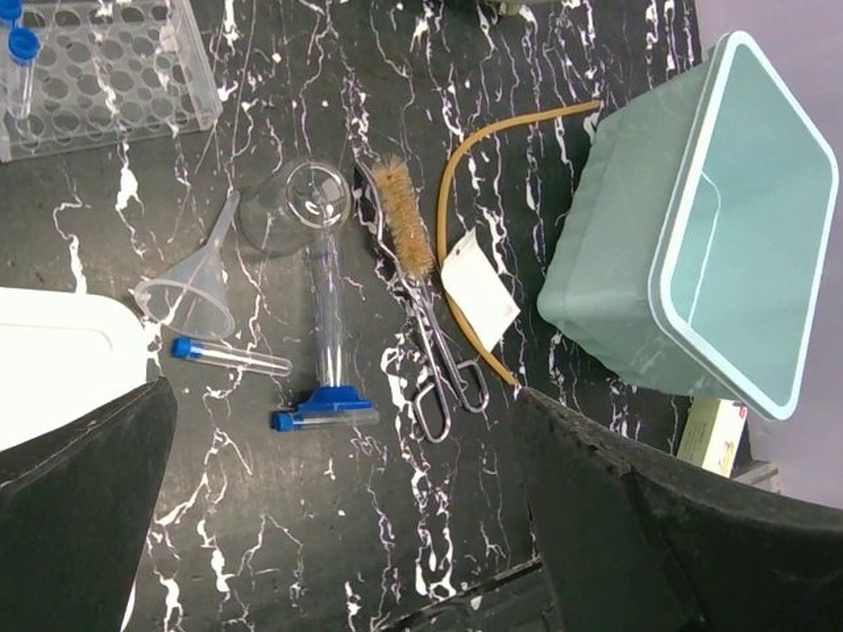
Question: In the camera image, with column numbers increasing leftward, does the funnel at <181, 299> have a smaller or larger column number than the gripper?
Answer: larger

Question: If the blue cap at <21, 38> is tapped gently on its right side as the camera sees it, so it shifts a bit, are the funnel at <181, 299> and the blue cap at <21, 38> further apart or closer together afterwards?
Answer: further apart

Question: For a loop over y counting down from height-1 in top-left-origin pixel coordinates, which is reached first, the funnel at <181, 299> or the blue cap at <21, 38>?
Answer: the funnel

